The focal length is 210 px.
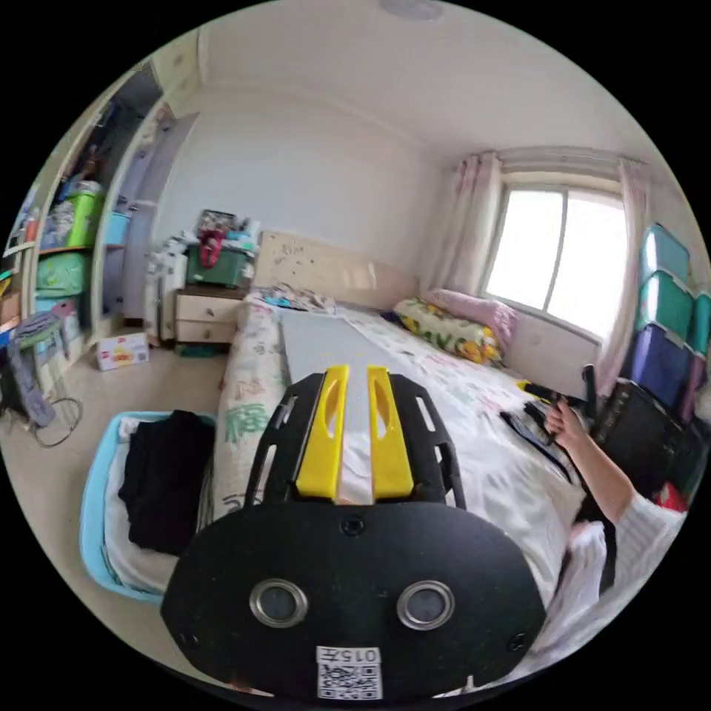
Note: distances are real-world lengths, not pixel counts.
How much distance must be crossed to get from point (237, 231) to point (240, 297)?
3.050 ft

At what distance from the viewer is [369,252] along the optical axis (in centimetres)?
309.2

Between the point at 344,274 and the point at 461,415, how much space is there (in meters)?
2.85

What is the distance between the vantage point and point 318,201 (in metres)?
2.42

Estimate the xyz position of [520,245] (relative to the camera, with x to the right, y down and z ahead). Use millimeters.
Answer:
(2413, -1737, 2204)

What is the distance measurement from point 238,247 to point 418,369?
228.9 centimetres

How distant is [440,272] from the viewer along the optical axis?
3.10 m

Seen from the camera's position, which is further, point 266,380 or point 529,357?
point 529,357

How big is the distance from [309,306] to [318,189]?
1.85 meters

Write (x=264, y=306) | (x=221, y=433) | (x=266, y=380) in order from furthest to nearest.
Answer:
1. (x=264, y=306)
2. (x=266, y=380)
3. (x=221, y=433)

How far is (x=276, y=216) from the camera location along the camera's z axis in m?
2.30

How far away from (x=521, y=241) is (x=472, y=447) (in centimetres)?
333.5

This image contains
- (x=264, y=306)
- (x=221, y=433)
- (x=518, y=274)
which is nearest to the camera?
(x=221, y=433)

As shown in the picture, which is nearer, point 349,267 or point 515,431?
point 515,431

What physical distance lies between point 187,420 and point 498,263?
12.751 feet

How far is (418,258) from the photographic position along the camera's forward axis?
346.1cm

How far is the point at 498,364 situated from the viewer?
215.0 centimetres

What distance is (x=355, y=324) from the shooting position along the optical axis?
209.6 cm

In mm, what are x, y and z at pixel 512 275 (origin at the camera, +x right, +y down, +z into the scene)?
(2297, -1295, 2391)

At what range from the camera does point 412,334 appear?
247.8cm

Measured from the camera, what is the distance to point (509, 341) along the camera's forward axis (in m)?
2.22

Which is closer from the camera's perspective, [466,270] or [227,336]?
[227,336]

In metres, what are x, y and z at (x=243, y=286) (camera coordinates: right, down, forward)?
(-1.443, -0.957, 2.285)
